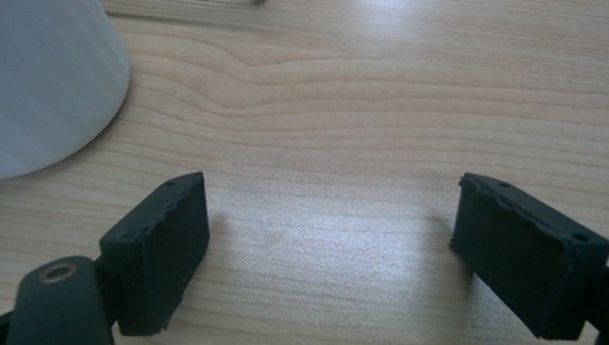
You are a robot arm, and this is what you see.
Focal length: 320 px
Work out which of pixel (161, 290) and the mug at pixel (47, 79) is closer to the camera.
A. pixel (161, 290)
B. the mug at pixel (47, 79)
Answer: A. pixel (161, 290)
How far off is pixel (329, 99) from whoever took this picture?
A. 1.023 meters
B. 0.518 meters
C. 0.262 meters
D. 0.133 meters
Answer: D. 0.133 meters
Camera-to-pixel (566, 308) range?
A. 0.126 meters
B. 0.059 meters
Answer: B. 0.059 meters
